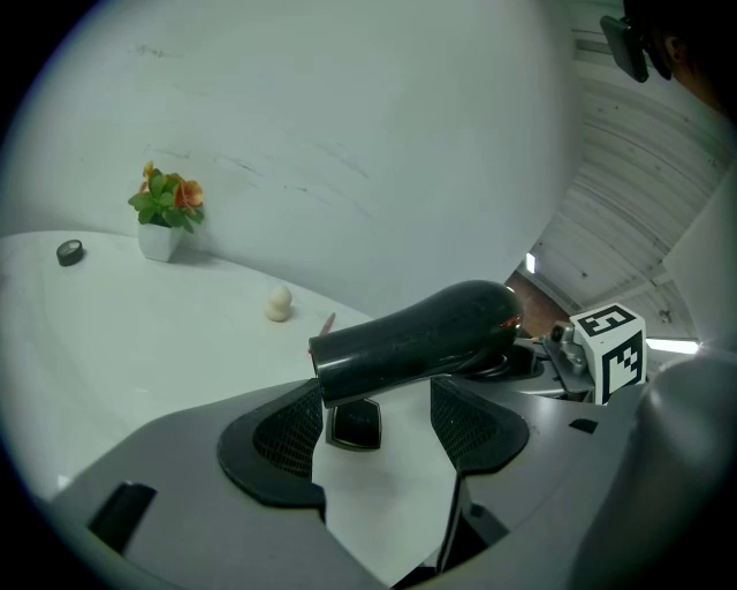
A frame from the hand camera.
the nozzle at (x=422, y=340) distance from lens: 10.0 centimetres.
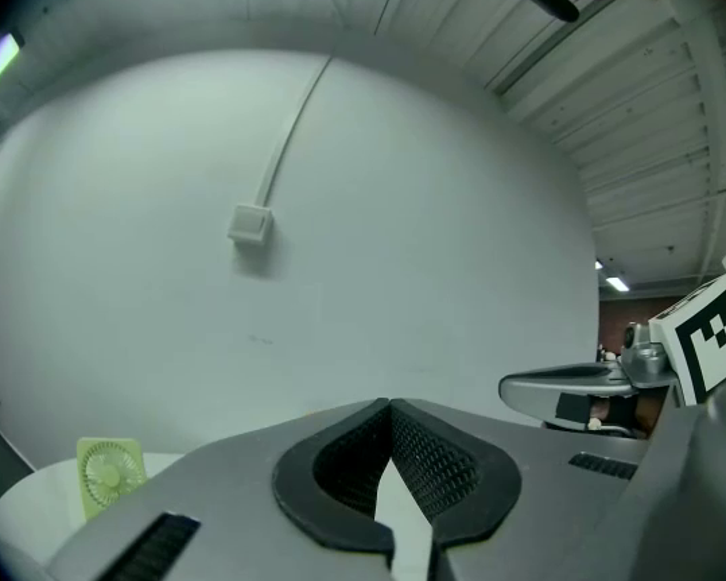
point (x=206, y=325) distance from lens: 44.1 centimetres.
